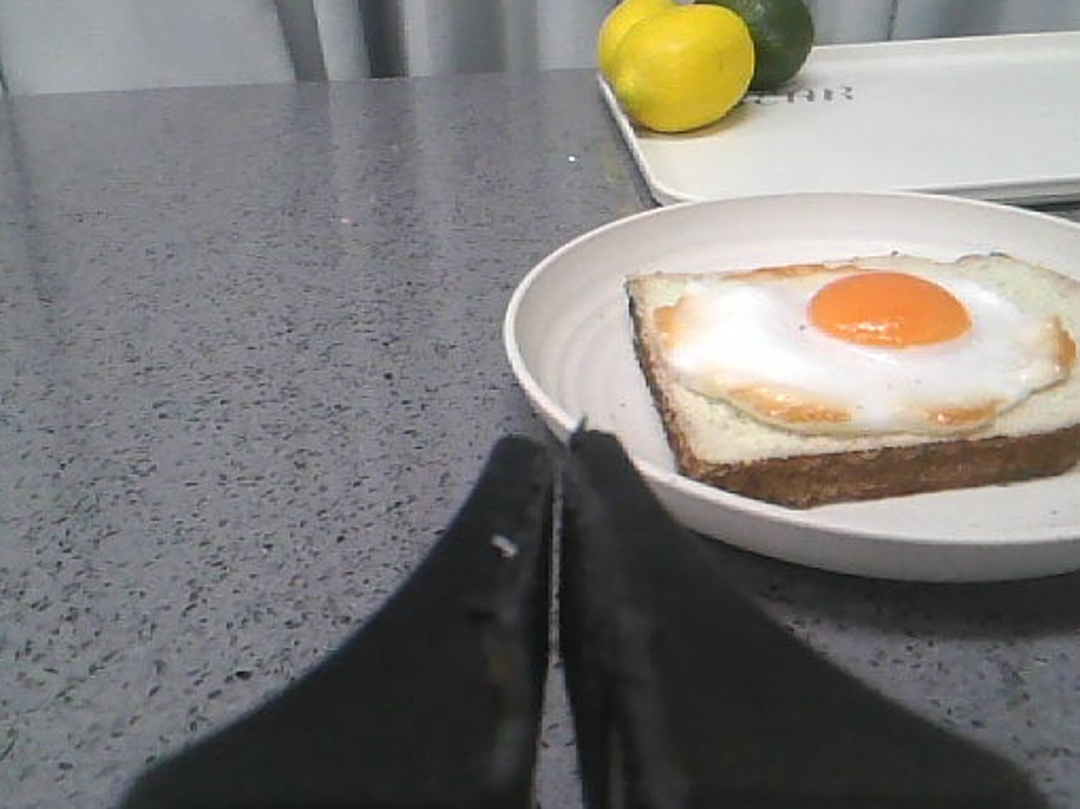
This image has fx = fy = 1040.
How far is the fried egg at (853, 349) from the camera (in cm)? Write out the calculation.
Actual size ≈ 10.8 cm
Edges: (663, 349), (1074, 349)
Size in the image = 1074 − 663 = 411 px
Distance = focal length × actual size / size in the image = 1040 × 10.8 / 411 = 27.3 cm
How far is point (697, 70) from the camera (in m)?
0.514
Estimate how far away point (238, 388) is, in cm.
32.0
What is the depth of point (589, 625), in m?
0.093
